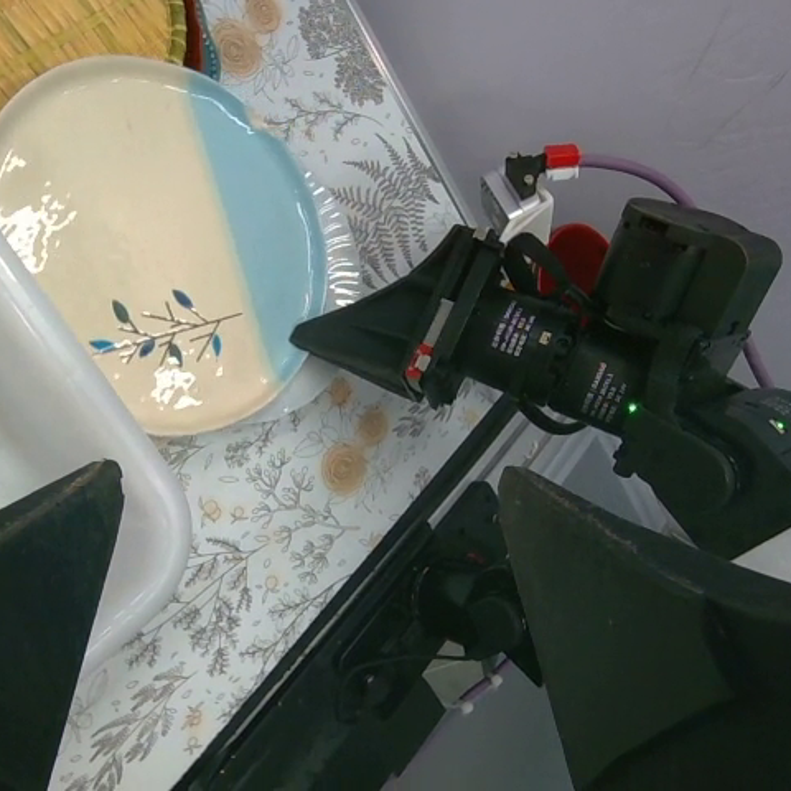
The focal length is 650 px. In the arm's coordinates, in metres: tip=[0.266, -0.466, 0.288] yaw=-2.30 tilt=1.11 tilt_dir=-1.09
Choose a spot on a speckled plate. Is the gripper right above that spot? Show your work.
Speckled plate: at (160, 218)
Where the gripper would land: (51, 477)
Gap right in the image: about 0.040 m
Gap up in the image: about 0.144 m
Image right, in the arm's axes = (cos(yaw), sin(yaw)) = (cos(-2.30), sin(-2.30)) = (-0.666, -0.746)
Image up, in the arm's axes = (-sin(yaw), cos(yaw)) = (0.746, -0.666)
Move = gap right * image right + gap up * image up = 0.040 * (-0.666, -0.746) + 0.144 * (0.746, -0.666) = (0.081, -0.126) m
Goal = tip + move = (0.266, -0.466) + (0.081, -0.126) = (0.347, -0.592) m
Length of the move = sqrt(0.081^2 + (-0.126)^2) = 0.150 m
Lined up (within 0.02 m)? 0.150 >= 0.02, so no
